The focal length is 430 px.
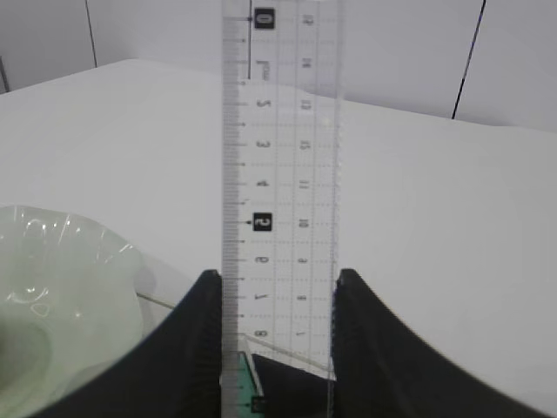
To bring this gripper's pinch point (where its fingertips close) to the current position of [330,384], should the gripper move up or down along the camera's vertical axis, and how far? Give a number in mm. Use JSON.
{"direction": "down", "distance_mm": 26}

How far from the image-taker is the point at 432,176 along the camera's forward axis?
0.54 m

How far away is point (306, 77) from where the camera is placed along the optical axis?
11.0 centimetres

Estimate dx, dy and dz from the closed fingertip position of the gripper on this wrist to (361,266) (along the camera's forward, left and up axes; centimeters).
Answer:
(26.2, -7.4, -4.0)

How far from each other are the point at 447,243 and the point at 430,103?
0.41 metres

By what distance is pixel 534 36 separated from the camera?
0.65m

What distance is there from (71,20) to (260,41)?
107.8 centimetres

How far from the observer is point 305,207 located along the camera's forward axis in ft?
0.37

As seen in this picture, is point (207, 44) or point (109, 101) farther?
point (207, 44)

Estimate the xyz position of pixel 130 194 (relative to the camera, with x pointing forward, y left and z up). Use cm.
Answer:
(46.9, 16.3, -0.2)

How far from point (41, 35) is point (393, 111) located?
886 mm

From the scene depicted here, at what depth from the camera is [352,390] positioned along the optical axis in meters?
0.09

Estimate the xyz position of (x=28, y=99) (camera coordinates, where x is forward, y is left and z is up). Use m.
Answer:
(0.708, 0.414, 0.153)

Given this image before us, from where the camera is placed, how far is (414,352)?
77 mm

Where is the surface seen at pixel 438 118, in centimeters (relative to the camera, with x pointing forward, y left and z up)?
(72.9, -26.9, 12.5)

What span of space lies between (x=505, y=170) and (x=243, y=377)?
1.807 feet

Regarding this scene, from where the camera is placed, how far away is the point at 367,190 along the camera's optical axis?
1.651 feet

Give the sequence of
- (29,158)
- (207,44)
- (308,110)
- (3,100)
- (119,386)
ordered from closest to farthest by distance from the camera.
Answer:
(119,386), (308,110), (29,158), (3,100), (207,44)

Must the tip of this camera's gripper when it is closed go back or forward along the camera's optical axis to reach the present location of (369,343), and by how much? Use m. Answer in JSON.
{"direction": "back", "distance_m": 0.041}

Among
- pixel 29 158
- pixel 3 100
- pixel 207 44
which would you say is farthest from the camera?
pixel 207 44

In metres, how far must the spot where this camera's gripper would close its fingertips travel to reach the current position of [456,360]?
0.23

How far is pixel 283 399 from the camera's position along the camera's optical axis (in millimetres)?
115

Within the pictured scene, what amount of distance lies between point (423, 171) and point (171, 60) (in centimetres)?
63.4

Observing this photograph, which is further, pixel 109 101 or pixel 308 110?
pixel 109 101

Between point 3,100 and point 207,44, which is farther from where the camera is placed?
point 207,44

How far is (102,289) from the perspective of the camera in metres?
0.30

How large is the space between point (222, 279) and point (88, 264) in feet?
0.80
